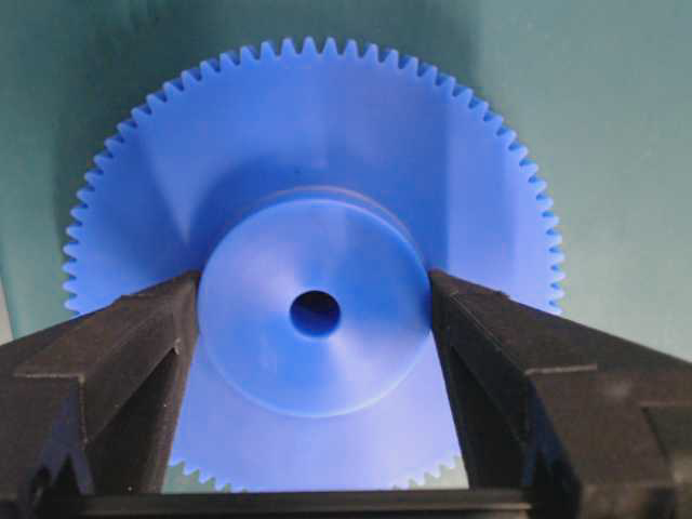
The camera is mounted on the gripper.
- how far away is the small gear at x=314, y=357 from the camera in this shot
(in cm) Number only.
= 16.0
- how far away is the surface at x=549, y=347 from the camera in this shot
(in cm) Number only.
= 10.5
- how far away is the surface at x=545, y=208 from the camera in this shot
(in cm) Number only.
= 16.6
- how far away is the surface at x=298, y=162 from the camera in this shot
(in cm) Number only.
= 15.9
